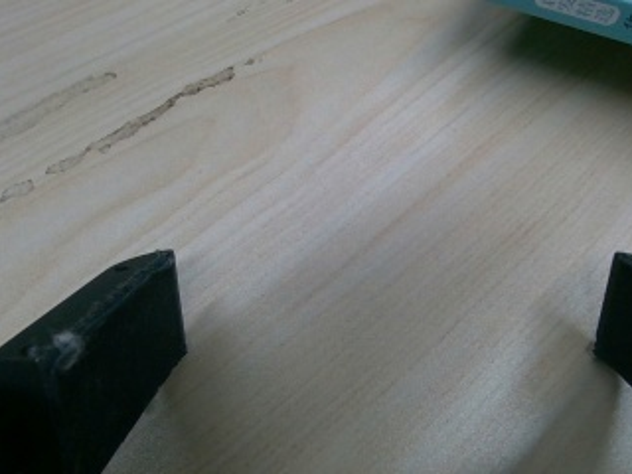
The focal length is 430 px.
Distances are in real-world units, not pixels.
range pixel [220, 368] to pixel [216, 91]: 0.082 metres
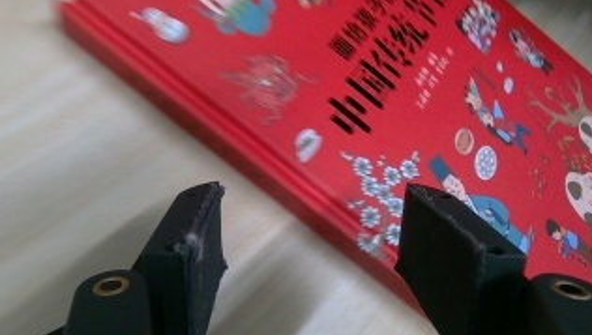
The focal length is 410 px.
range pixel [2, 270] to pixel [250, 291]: 0.064 metres
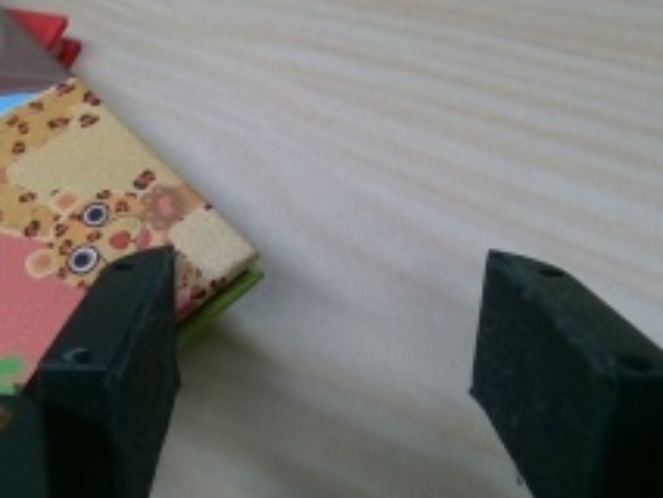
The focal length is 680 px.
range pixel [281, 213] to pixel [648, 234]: 0.071 metres
